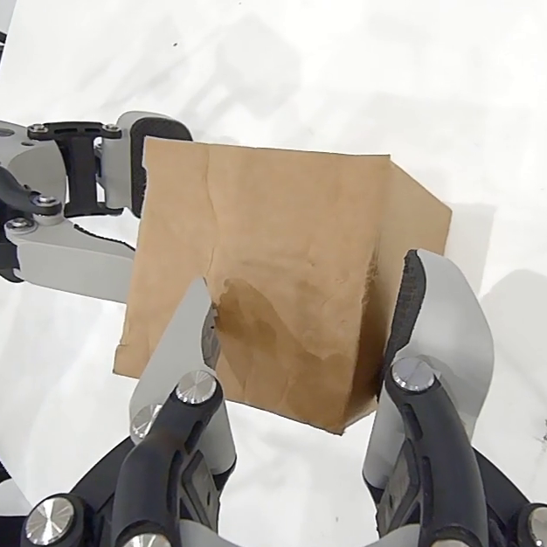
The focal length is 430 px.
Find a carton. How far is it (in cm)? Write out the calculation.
Position in the image: (291, 240)
Edge pixels: (264, 409), (304, 151)
Apparent size = √((304 − 264)² + (409 − 151)²) = 261 px
Real size ≈ 6.7 cm
Distance from the camera = focal length × real size / apparent size = 430 × 6.7 / 261 = 11.0 cm
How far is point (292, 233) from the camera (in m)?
0.11
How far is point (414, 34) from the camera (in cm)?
19.4
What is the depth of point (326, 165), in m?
0.10
